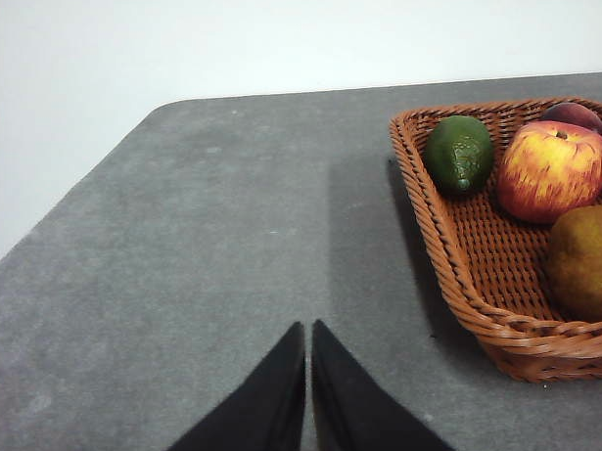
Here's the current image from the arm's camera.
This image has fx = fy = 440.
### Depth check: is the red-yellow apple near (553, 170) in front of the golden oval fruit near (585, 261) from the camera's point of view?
nope

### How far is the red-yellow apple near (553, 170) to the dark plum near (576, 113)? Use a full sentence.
The distance from the red-yellow apple near (553, 170) to the dark plum near (576, 113) is 9.1 cm.

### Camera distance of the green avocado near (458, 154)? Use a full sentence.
The distance from the camera to the green avocado near (458, 154) is 34.9 cm.

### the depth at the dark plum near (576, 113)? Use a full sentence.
The camera's distance to the dark plum near (576, 113) comes out to 35.1 cm.

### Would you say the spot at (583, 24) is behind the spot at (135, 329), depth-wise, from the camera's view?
yep

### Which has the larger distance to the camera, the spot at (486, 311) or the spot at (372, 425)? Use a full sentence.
Given the spot at (486, 311) and the spot at (372, 425), the farther one from the lens is the spot at (486, 311).

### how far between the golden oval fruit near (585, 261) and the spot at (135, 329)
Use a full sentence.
The golden oval fruit near (585, 261) and the spot at (135, 329) sit about 26.9 cm from each other.

